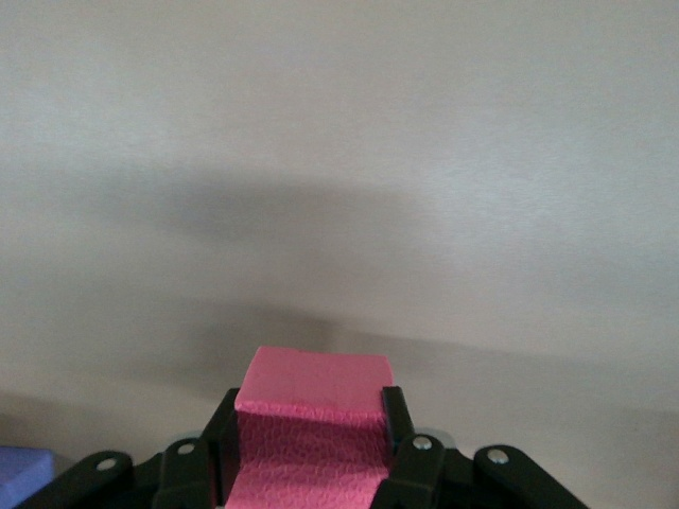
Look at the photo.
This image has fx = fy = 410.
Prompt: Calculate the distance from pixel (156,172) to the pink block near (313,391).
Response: Approximately 177mm

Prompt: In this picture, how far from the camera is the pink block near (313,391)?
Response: Approximately 142mm

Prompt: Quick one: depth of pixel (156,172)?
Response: Approximately 248mm

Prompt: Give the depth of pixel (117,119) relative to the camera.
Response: Approximately 246mm

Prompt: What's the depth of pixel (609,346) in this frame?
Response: Approximately 236mm

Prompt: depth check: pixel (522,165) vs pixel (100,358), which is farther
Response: Pixel (100,358)

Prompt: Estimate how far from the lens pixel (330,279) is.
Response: Approximately 247mm

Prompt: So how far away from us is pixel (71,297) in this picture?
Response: Approximately 265mm

